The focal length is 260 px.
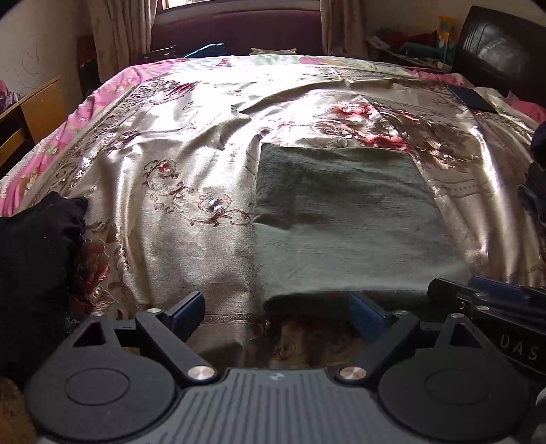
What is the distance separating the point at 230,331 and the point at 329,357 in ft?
0.269

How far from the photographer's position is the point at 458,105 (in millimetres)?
613

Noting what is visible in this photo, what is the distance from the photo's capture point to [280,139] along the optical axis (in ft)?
1.311

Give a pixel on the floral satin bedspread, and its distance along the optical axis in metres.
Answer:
(177, 175), 0.317 metres

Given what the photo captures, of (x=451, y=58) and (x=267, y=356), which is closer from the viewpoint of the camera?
(x=267, y=356)

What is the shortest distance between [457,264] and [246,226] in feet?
0.708

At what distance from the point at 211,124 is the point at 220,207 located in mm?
206

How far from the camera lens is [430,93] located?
648mm

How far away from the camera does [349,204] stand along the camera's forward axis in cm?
25.4

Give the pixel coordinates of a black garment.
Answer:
[31, 266]

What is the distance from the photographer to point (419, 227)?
0.232 meters

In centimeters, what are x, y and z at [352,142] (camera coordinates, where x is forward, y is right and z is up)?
(38.0, 12.3, 12.5)

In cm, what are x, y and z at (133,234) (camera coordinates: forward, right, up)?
(25.2, -15.1, -1.2)

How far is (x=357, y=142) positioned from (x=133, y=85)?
0.899 metres

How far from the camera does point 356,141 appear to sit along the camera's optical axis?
1.259 ft

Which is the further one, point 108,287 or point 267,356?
point 108,287

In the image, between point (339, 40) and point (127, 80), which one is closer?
point (127, 80)

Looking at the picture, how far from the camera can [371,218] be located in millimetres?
244

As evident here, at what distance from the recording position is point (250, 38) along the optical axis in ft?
5.522

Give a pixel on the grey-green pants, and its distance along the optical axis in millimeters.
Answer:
(344, 217), 244 millimeters
